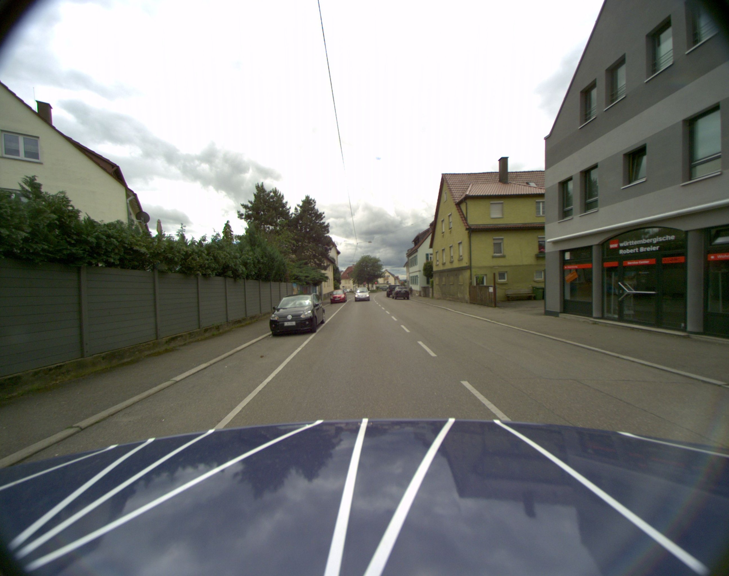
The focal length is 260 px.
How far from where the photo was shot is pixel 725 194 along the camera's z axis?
19.4ft

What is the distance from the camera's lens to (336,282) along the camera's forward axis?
60118mm

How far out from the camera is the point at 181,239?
8888 millimetres

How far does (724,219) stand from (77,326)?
14106 mm

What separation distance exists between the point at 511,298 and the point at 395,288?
1890 cm

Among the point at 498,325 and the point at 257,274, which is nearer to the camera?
the point at 498,325

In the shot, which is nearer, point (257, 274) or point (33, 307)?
point (33, 307)

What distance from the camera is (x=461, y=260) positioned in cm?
2118

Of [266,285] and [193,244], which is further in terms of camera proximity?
[266,285]

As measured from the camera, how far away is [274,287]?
1621cm

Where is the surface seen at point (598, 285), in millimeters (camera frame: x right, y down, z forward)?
(8404, -210, 9251)

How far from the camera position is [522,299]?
775 inches

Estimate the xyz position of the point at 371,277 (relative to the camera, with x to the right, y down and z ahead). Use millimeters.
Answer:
(1553, -3858, 71623)

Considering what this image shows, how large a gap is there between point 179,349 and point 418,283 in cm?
3337

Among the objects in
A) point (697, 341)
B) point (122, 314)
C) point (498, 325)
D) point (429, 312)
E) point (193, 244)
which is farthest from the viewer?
point (429, 312)

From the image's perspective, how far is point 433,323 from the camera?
11.2 metres

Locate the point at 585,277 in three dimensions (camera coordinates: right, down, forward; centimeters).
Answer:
(946, -59, 1102)

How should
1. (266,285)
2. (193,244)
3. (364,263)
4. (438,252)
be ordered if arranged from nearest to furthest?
1. (193,244)
2. (266,285)
3. (438,252)
4. (364,263)

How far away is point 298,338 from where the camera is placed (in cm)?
910

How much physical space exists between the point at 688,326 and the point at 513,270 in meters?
13.9

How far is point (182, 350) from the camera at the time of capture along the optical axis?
756 cm

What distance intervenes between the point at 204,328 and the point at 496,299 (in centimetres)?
1575

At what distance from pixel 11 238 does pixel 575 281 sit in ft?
50.0
